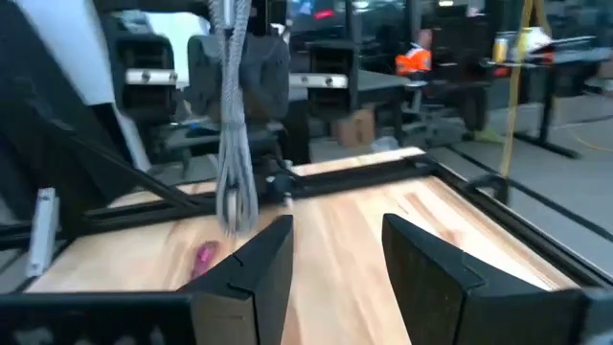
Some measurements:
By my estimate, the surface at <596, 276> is 33.6 centimetres from the camera.
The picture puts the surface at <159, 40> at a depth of 22.9 centimetres.
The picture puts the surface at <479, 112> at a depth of 286.9 centimetres.
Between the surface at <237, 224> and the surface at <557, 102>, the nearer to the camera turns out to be the surface at <237, 224>.
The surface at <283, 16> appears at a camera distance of 27.4 centimetres.
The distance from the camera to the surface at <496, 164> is 250.9 centimetres.
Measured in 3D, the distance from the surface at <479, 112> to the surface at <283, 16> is 306.5 centimetres.
